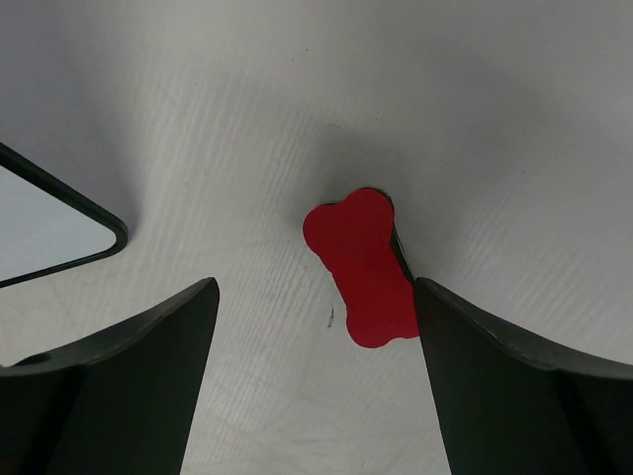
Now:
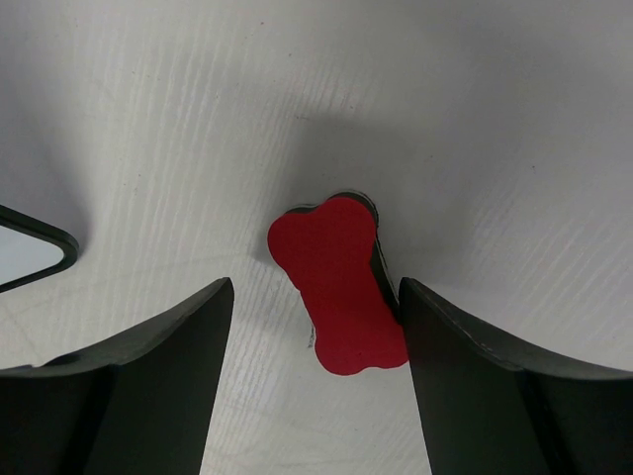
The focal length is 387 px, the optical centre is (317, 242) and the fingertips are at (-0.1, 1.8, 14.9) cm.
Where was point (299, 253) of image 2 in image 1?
[329, 236]
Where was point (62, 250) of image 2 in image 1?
[115, 235]
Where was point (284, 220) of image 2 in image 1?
[317, 210]
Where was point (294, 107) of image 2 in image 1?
[328, 117]
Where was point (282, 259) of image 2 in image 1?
[314, 245]
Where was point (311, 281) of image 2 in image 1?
[340, 263]
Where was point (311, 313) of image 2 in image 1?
[341, 291]
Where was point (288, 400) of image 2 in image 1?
[306, 377]
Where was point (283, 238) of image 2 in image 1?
[316, 226]
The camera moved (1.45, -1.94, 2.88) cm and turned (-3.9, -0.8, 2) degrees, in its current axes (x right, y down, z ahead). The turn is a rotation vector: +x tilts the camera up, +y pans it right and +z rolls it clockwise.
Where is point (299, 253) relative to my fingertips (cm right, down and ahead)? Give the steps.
Match in image 1: (329, 236)
Lens distortion: small
With the camera's turn undone = (329, 236) rotated by (3.9, 0.8, -2) degrees = (334, 209)
Disparity in y = 209 - 253 = -44 px
Pixels from centre = 209 - 242 = -33 px
Depth = (focal length * move down - pixels from centre * move ahead) / disparity = (387 * (-1.94) - (-33) * 2.88) / (-44) = (-750.78 - (-95.04)) / (-44) = -655.74 / (-44) = 14.9 cm
Right of the camera = (x - centre x) * depth / focal length = (299 - 317) * 14.9 / 387 = -0.7 cm
Down from the camera = (y - centre y) * depth / focal length = (253 - 242) * 14.9 / 387 = 0.4 cm
From the fingertips = (right, down, depth) - fingertips = (-0.7, 0.4, 14.9) - (-0.1, 1.8, 14.9) = (-0.6, -1.4, 0.0) cm
If I closed now, would that point be between the fingertips? maybe
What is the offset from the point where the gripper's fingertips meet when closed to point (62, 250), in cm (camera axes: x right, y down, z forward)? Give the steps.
Match in image 1: (115, 235)
Lens distortion: small
With the camera's turn undone = (115, 235) rotated by (3.9, 0.8, -2) degrees = (121, 216)
Disparity in x = 121 - 62 = 59 px
Pixels from centre = 121 - 317 = -196 px
Depth = (focal length * move right - pixels from centre * move ahead) / disparity = (387 * 1.45 - (-196) * 2.88) / 59 = (561.15 - (-564.48)) / 59 = 1125.63 / 59 = 19.1 cm
Right of the camera: about -12.8 cm
Down from the camera: about 0.4 cm
From the fingertips = (right, down, depth) - fingertips = (-12.8, 0.4, 19.1) - (-0.1, 1.8, 14.9) = (-12.7, -1.4, 4.2) cm
If I closed now, would that point be between the fingertips? no
